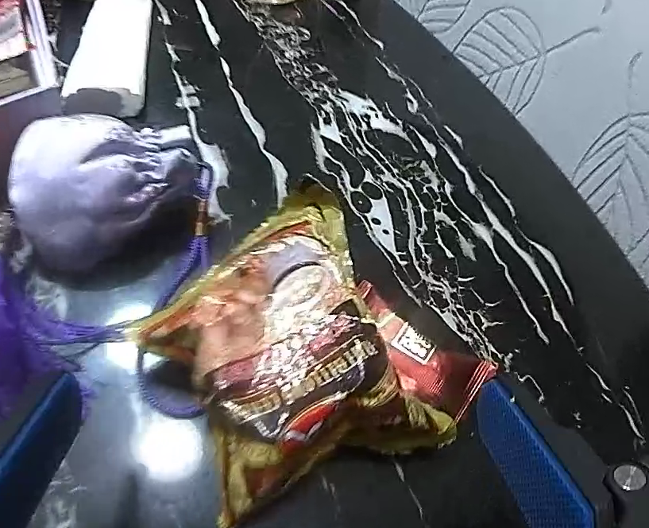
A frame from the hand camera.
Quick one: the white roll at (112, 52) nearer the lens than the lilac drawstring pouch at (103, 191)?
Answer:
nope
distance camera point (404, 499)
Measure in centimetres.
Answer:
about 15.9 cm
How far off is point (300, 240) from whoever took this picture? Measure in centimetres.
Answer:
about 16.0 cm
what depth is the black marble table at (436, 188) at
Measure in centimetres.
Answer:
about 25.0 cm
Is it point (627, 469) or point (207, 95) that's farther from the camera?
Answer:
point (207, 95)
